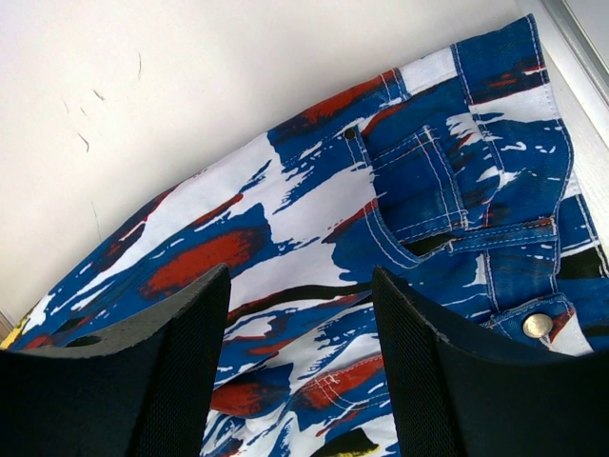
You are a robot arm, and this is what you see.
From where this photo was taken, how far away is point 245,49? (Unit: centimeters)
24.8 centimeters, roughly.
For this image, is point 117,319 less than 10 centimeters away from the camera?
nope
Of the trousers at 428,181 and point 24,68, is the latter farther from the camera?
yep
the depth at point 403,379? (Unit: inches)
Its depth is about 3.9 inches.
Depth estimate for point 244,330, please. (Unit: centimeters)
It's roughly 22.9 centimeters from the lens.
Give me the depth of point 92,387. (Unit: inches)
Point 92,387 sits about 2.1 inches away.
